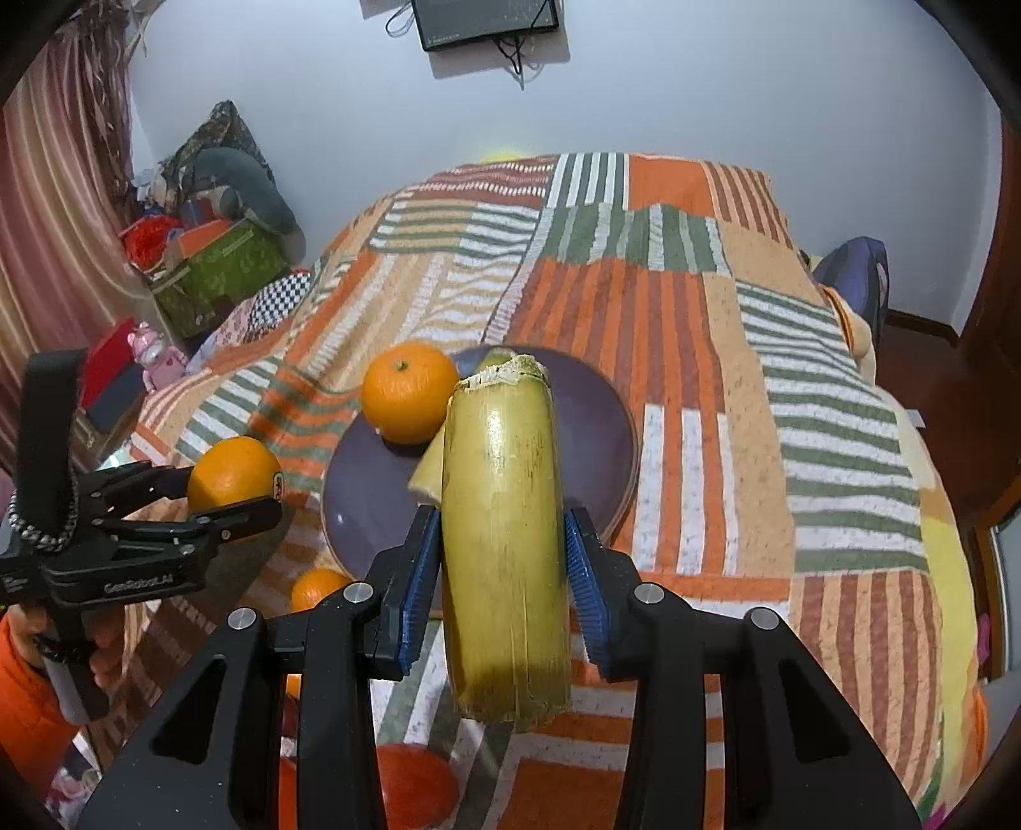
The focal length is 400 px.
<question>Along the camera's left-right direction, which way would the corn at (505, 578) have to move to get closer to the pink toy at (164, 358): right or left?
(A) right (B) left</question>
<answer>(B)</answer>
<question>Turned a quarter turn clockwise, would the pink toy at (164, 358) sit above the corn at (505, 578) in the picture?
(A) yes (B) no</question>
<answer>(A)</answer>
<question>Which side of the photo is the green box at (228, 272) not on, left or right?
(A) left (B) right</question>
<answer>(B)</answer>
